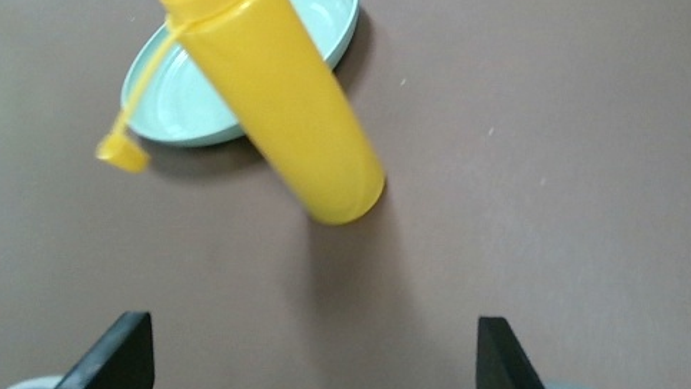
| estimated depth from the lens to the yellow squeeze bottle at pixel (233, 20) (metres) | 0.201 |
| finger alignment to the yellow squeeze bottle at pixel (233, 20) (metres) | 0.033 to the left, 0.093 up |
